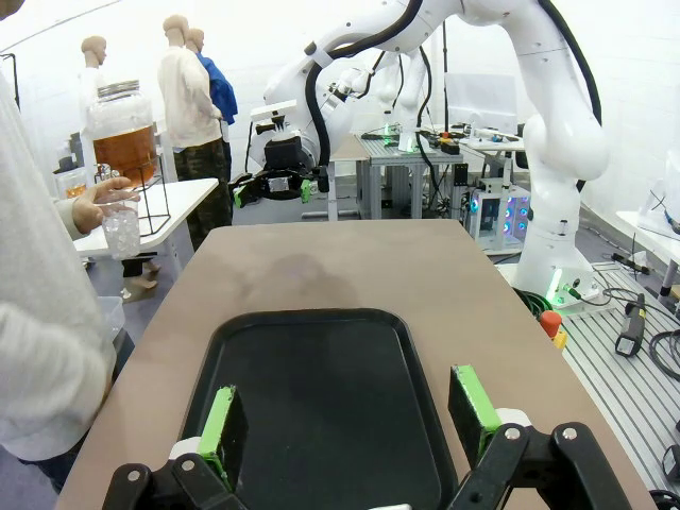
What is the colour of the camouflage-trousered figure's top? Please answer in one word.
White
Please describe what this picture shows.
A gripper is positioned over a black tray on a brown table in a workspace with a white robot arm, mannequins, and a person holding a clear cup near a beverage dispenser.
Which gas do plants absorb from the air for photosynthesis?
Carbon dioxide
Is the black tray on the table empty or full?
Largely empty
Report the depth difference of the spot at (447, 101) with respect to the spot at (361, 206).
Estimated -52.9 centimetres.
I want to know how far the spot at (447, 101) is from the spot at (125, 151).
roughly 219.0 centimetres
